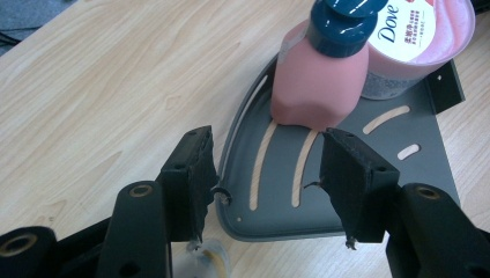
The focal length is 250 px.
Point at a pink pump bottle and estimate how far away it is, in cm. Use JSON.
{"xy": [321, 59], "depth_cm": 15.7}
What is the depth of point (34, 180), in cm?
25.9
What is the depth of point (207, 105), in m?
0.270
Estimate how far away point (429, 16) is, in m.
0.203
